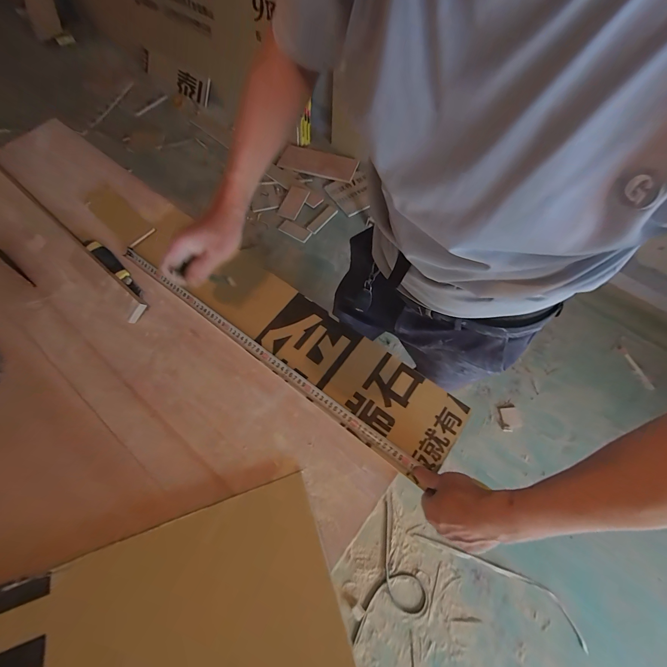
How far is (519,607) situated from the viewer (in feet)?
3.178

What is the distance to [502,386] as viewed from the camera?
4.105ft

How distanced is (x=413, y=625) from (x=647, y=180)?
129.4 cm

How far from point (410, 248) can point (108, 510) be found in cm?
57.5

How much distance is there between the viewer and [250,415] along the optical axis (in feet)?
1.714

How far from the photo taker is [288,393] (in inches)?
20.97

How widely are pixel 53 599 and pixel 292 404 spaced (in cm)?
40.1

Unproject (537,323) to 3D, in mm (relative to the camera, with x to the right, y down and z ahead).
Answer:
(288, -14, 429)

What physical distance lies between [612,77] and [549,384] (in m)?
1.373

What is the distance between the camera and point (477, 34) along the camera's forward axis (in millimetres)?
176

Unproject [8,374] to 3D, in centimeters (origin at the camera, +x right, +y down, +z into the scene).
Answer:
(-57.0, 7.1, 53.3)

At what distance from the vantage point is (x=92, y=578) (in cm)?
41.6

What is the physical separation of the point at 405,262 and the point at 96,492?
585 mm

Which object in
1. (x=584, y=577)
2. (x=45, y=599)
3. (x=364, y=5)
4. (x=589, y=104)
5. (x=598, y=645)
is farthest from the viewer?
(x=584, y=577)

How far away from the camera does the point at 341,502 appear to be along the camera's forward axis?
18.43 inches

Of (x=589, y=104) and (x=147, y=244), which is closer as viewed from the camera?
(x=589, y=104)

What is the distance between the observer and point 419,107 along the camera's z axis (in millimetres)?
230

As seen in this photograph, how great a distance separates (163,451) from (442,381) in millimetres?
543

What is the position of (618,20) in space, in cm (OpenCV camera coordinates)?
(12.8, -14.0, 13.6)

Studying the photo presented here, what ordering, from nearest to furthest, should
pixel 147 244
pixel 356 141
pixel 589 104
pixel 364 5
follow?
pixel 589 104, pixel 364 5, pixel 147 244, pixel 356 141

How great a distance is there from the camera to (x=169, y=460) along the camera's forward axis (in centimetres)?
50.2

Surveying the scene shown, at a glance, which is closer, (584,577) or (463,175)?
(463,175)

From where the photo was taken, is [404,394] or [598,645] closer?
[404,394]
